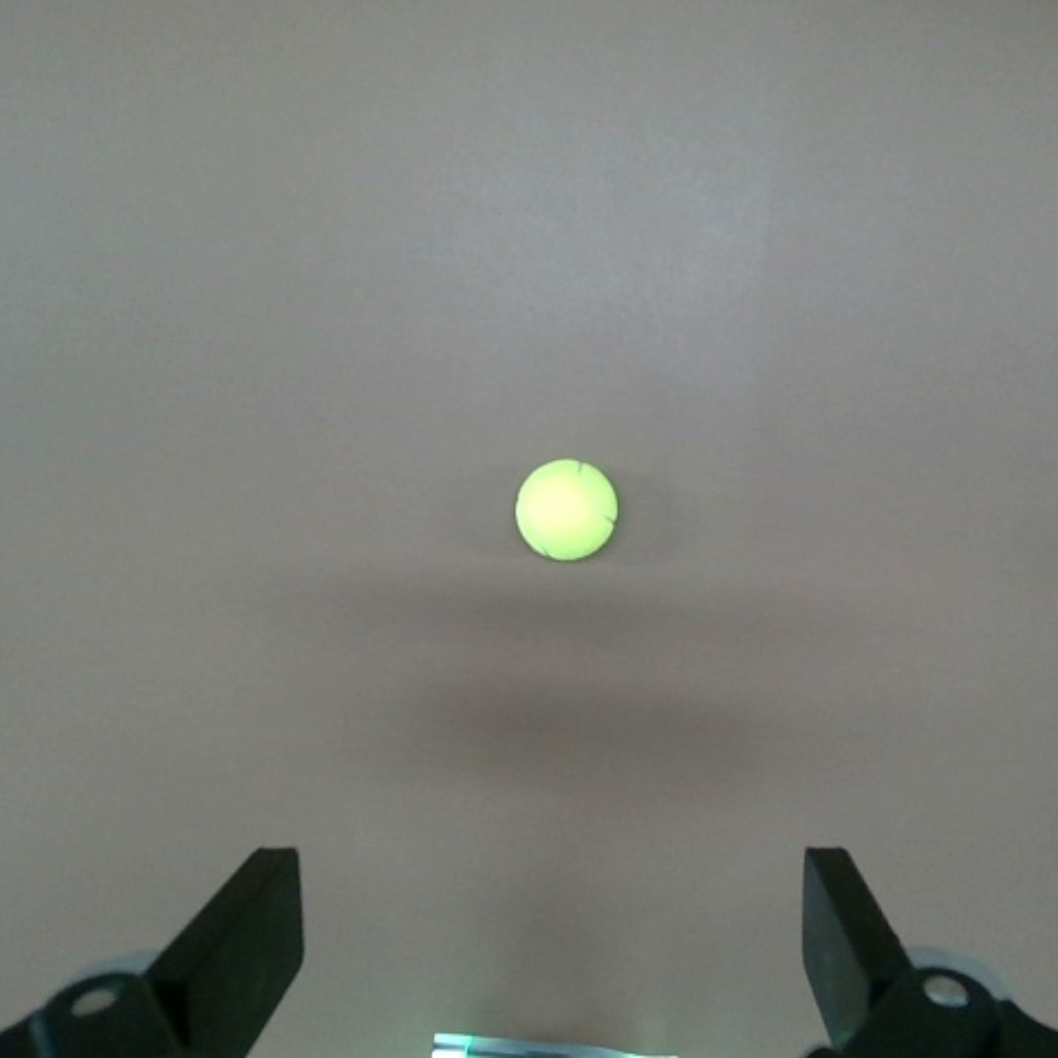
Operator: Before I pick it up, is the ball near x=569, y=508 wider than 5 cm? Answer yes or no.
Robot: yes
Operator: Let me know the depth of the ball near x=569, y=508. In cm, please.
Robot: 55.9 cm
